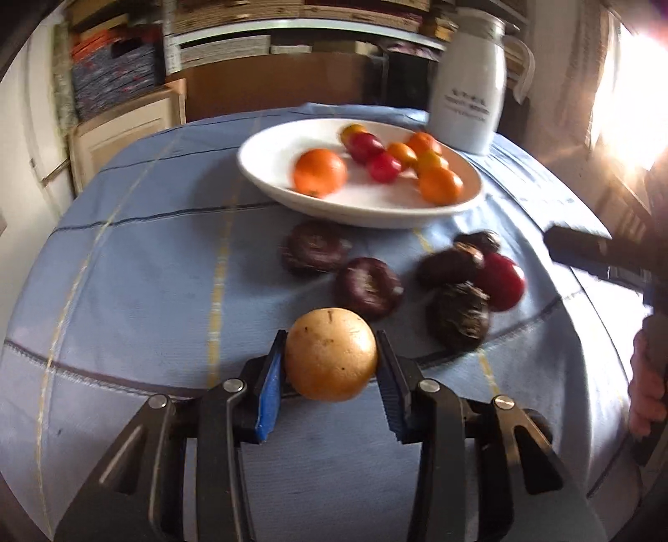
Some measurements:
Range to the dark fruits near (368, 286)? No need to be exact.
approx. 140 mm
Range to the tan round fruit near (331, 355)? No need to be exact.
approx. 95 mm
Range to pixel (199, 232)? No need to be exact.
approx. 195 mm
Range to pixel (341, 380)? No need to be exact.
approx. 94 mm
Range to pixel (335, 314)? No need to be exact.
approx. 108 mm
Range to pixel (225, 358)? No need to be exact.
approx. 128 mm
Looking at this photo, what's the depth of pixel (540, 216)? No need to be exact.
approx. 262 mm
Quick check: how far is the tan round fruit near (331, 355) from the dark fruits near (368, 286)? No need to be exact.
approx. 55 mm
